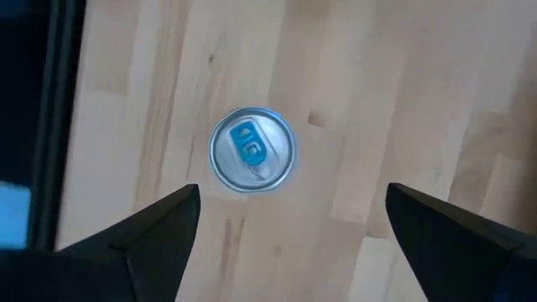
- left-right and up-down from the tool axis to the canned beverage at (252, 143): Left: 1.0 inches, down: 1.5 inches.
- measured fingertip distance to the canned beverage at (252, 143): 7.2 inches.
